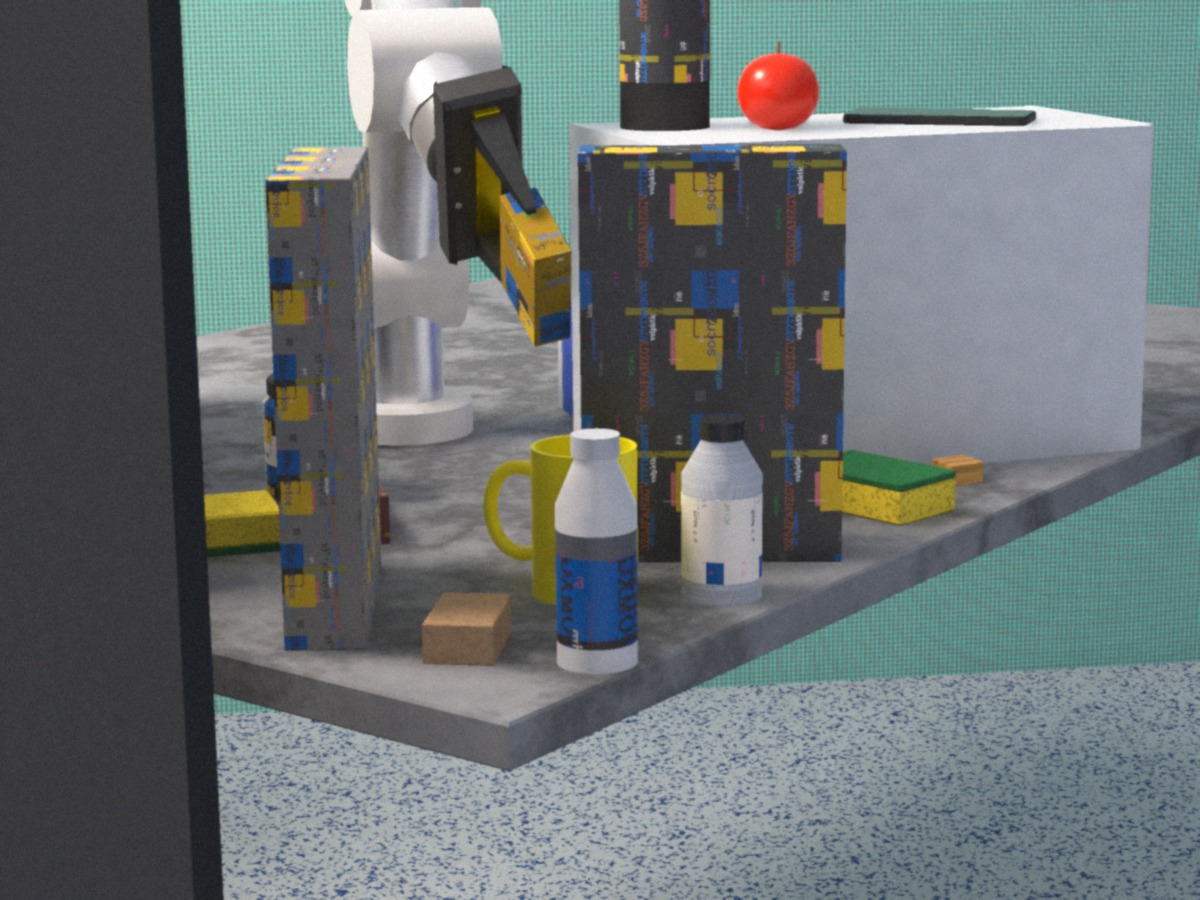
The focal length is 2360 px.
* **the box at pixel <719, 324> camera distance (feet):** 5.4
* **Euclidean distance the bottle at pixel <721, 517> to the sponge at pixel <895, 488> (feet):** 0.8
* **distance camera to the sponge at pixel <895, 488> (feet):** 5.9
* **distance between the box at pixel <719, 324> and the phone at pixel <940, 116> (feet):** 1.4
